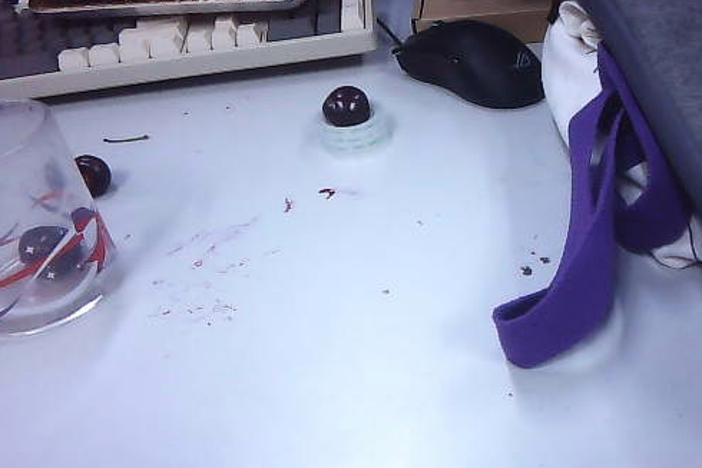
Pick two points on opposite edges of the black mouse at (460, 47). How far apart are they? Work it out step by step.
Actual size ≈ 5.8 cm
Edges: (460, 97), (461, 20)
Apparent size = √((461 − 460)² + (97 − 20)²) = 77 px
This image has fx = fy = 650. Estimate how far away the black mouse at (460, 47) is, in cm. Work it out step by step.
Distance from the camera = focal length × actual size / apparent size = 650 × 5.8 / 77 = 49.0 cm
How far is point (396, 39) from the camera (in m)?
0.560
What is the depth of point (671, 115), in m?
0.280
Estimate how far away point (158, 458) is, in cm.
25.3
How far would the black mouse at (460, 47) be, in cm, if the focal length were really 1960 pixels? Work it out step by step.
Distance from the camera = focal length × actual size / apparent size = 1960 × 5.8 / 77 = 147.6 cm
